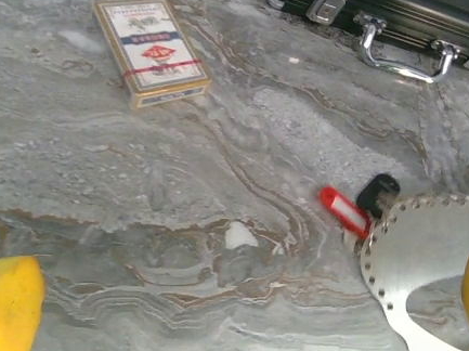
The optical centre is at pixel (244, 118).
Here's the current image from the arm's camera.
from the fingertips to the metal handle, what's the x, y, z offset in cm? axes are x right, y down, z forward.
(12.2, -12.3, 31.4)
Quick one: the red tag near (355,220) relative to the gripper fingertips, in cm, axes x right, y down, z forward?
(7.8, 3.7, 20.9)
